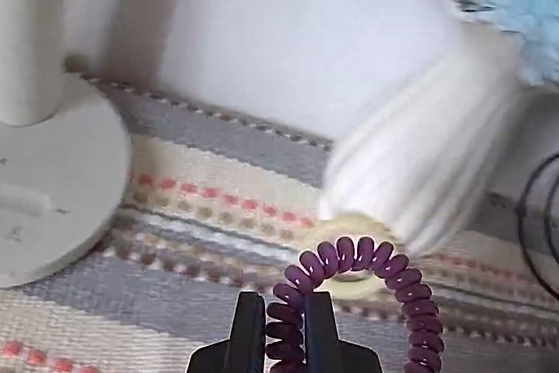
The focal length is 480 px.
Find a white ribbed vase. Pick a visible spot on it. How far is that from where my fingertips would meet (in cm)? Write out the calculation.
Where the fingertips would meet: at (289, 303), depth: about 13.1 cm
White ribbed vase: at (416, 165), depth: about 23.7 cm
Ahead = object depth - fingertip depth = 23.7 - 13.1 = 10.6 cm
Right of the fingertips: about 6.4 cm
Down from the fingertips: about -4.1 cm
Straight-line distance = sqrt(ahead^2 + right^2 + down^2) = sqrt(10.6^2 + 6.4^2 + (-4.1)^2) = 13.0 cm
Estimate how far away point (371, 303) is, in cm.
28.6
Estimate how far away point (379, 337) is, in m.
0.271
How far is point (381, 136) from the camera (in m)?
0.247
